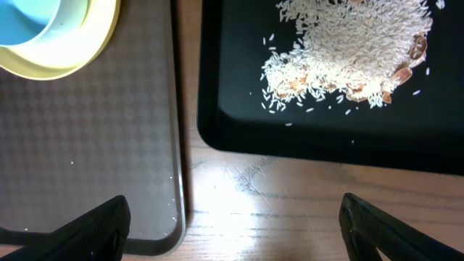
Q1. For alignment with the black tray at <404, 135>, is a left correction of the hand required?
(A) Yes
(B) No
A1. B

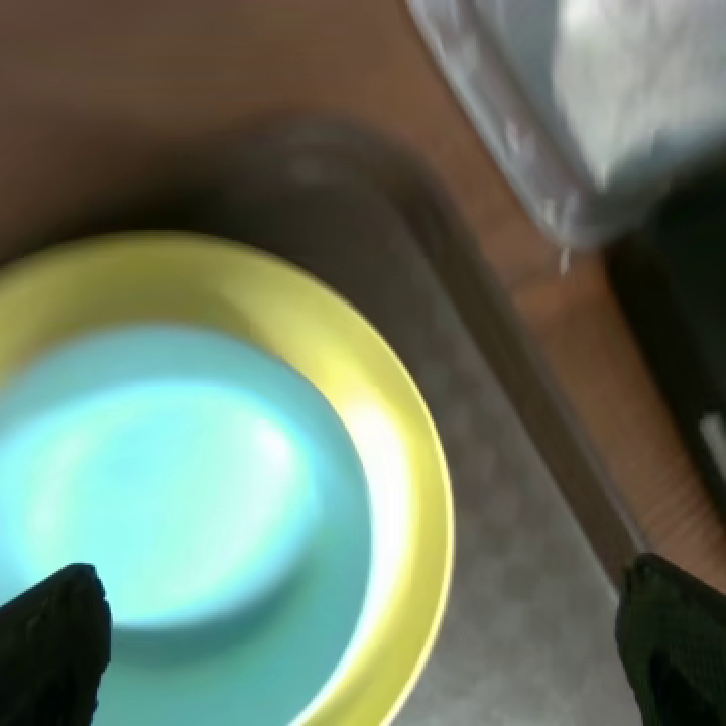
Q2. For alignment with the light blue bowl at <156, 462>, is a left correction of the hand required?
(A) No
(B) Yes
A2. B

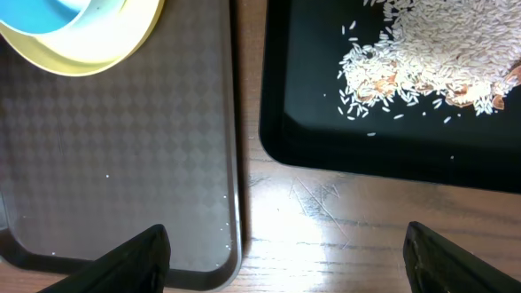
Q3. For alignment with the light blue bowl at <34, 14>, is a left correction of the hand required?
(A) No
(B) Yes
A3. B

